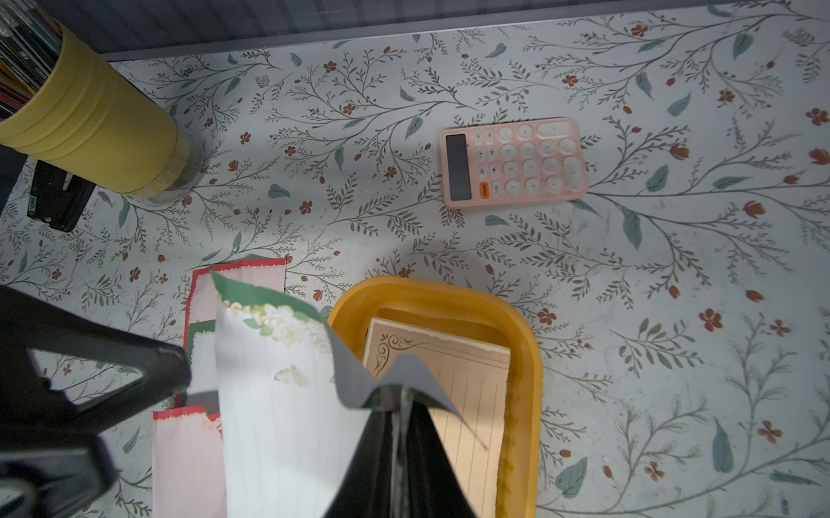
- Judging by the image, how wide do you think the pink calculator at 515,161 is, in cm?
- 8.7 cm
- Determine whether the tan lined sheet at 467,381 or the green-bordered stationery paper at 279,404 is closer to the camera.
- the green-bordered stationery paper
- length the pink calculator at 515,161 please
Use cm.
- 14.4 cm
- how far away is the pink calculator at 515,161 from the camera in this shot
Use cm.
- 30.4 cm
